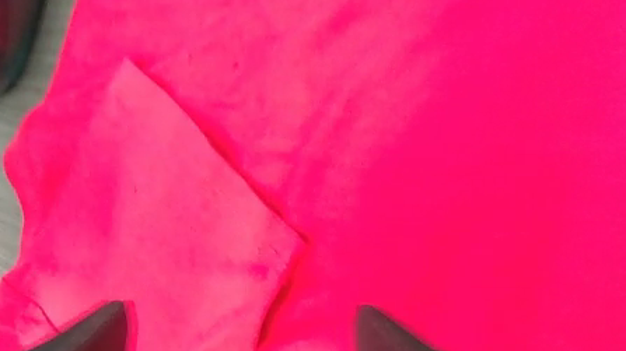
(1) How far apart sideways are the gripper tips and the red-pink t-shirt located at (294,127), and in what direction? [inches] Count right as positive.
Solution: 1
